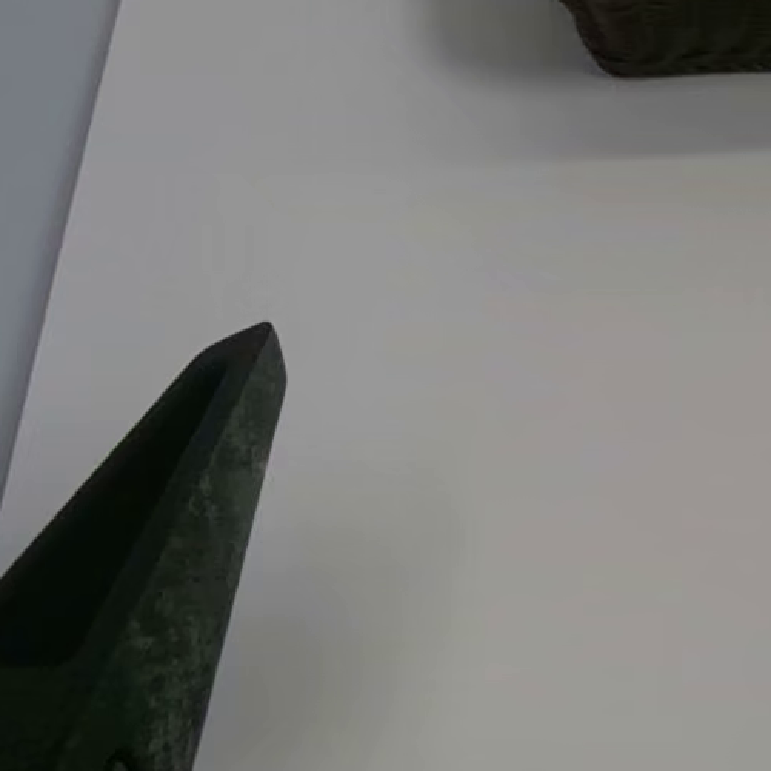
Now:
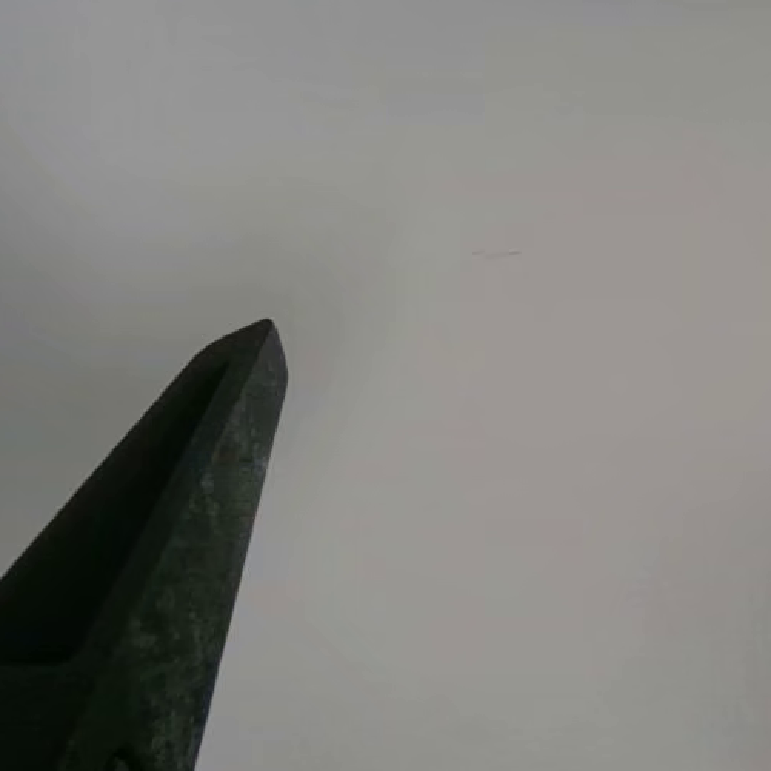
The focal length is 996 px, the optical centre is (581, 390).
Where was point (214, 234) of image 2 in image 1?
[444, 400]
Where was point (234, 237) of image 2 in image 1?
[459, 401]
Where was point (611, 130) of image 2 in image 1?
[746, 302]
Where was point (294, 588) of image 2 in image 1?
[511, 670]
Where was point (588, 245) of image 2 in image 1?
[735, 389]
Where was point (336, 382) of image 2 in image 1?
[540, 504]
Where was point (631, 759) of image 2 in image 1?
out of view
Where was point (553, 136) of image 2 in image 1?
[700, 311]
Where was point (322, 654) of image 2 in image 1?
[535, 726]
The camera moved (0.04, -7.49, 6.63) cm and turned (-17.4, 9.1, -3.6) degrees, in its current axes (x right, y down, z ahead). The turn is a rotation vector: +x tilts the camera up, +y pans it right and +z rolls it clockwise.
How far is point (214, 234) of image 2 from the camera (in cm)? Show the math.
In image 1: (444, 400)
Lens distortion: small
Corrected for the turn = (444, 400) rotated by (17.4, -9.1, 3.6) degrees = (276, 68)
Shift in y = 68 − 234 = -166 px
Pixels from centre = 68 − 390 = -322 px
Depth = (focal length × move down − pixels from centre × move ahead) / shift = (996 × (-7.49) − (-322) × 6.63) / (-166) = (-7460.04 − (-2134.86)) / (-166) = -5325.18 / (-166) = 32.1 cm
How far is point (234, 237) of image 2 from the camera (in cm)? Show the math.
In image 1: (459, 401)
Lens distortion: small
Corrected for the turn = (459, 401) rotated by (17.4, -9.1, 3.6) degrees = (293, 71)
Shift in y = 71 − 237 = -166 px
Pixels from centre = 71 − 390 = -319 px
Depth = (focal length × move down − pixels from centre × move ahead) / shift = (996 × (-7.49) − (-319) × 6.63) / (-166) = (-7460.04 − (-2114.97)) / (-166) = -5345.07 / (-166) = 32.2 cm
